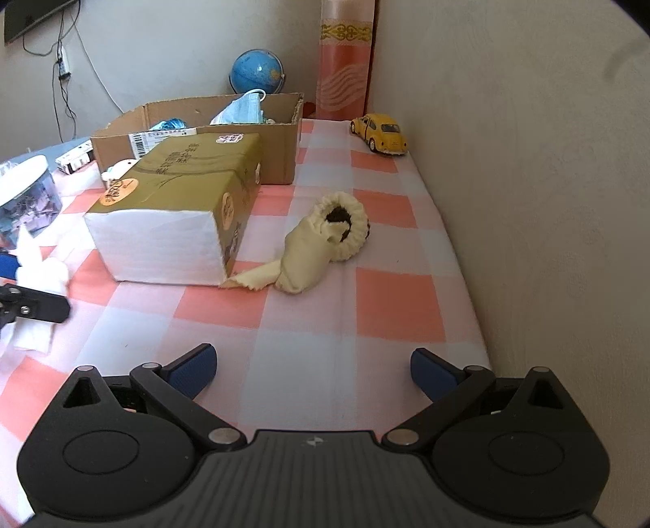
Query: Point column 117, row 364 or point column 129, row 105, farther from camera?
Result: point column 129, row 105
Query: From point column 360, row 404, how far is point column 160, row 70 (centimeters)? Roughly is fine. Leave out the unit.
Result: 149
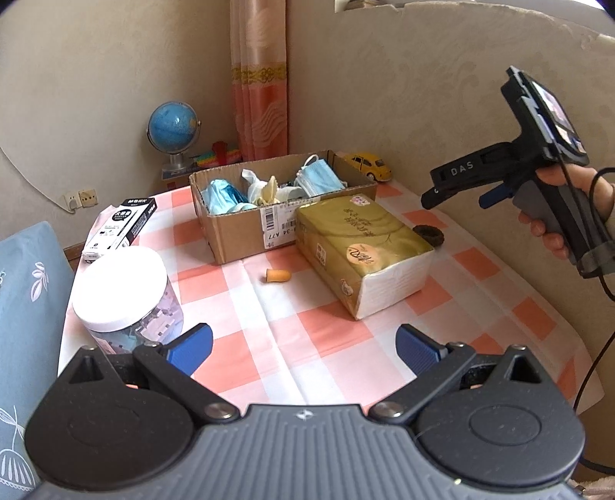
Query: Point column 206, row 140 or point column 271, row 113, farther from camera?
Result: point column 206, row 140
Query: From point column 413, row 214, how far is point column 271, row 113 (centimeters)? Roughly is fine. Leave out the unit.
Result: 66
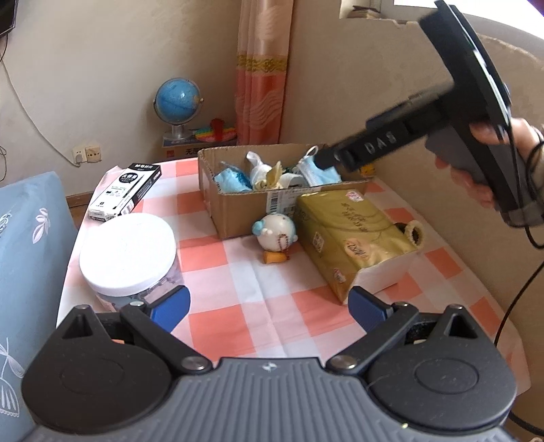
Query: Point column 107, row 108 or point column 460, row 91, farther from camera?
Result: point column 107, row 108
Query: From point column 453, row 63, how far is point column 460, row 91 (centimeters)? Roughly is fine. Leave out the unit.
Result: 2
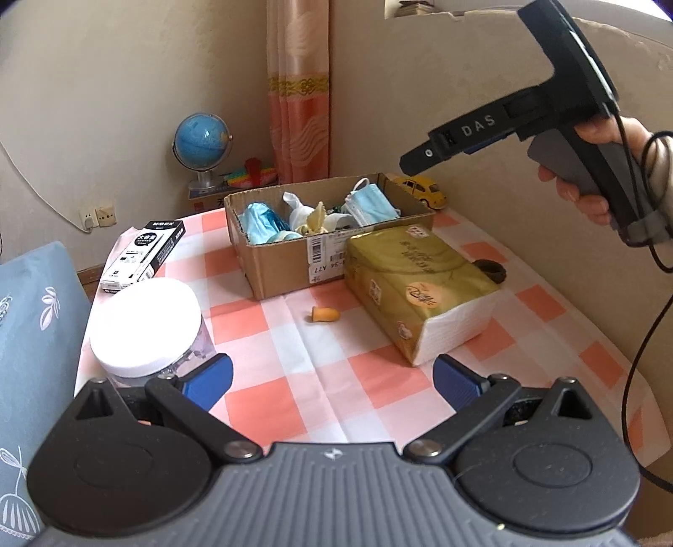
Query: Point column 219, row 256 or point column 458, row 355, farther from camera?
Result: point column 219, row 256
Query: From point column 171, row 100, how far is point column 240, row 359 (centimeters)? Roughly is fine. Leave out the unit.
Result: 115
